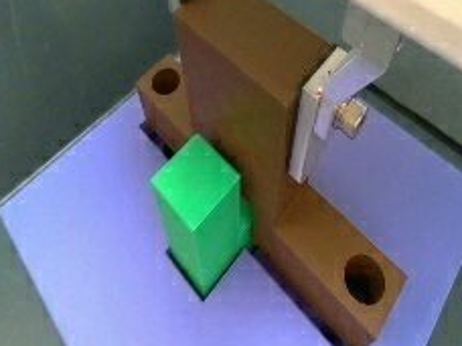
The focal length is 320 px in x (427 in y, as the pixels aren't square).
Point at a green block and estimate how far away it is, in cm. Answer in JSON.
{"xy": [197, 195], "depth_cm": 14.3}
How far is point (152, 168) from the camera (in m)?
0.218
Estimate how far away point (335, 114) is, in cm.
11.1
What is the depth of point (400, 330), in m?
0.167
